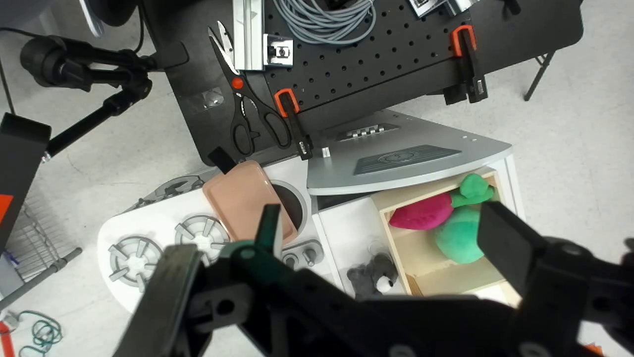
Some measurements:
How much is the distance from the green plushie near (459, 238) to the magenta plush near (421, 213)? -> 2.0 in
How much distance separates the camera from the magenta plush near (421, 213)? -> 16.1 in
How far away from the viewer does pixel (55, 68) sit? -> 12.9 in
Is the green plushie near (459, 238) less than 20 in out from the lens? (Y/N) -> Y
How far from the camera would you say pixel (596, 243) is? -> 53.3 in
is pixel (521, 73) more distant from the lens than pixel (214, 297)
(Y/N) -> Y
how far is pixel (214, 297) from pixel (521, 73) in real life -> 54.2 in
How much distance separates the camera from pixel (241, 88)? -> 21.4 in
